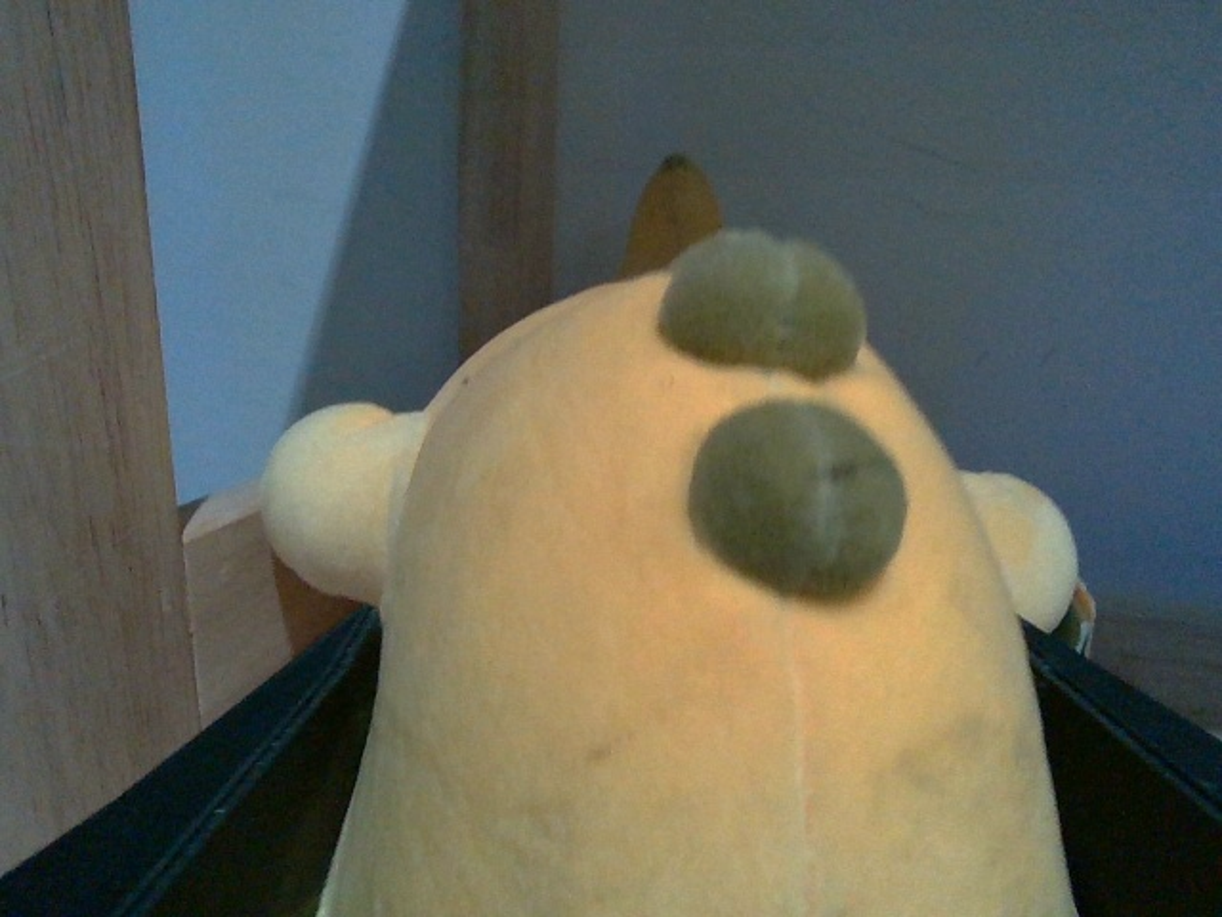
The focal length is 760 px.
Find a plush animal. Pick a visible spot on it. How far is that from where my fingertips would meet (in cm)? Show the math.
Where the fingertips would meet: pixel (670, 637), depth ≈ 10.0 cm
Plush animal: pixel (669, 648), depth ≈ 6.5 cm
Forward = object depth − fingertip depth = 6.5 − 10.0 = -3.5 cm
Right of the fingertips ≈ -0.3 cm
Down from the fingertips ≈ -0.7 cm
Straight-line distance = √(forward² + right² + down²) = √((-3.5)² + (-0.3)² + (-0.7)²) = 3.6 cm
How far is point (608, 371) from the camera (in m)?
0.079
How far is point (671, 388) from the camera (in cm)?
7.5
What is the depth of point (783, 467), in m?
0.066
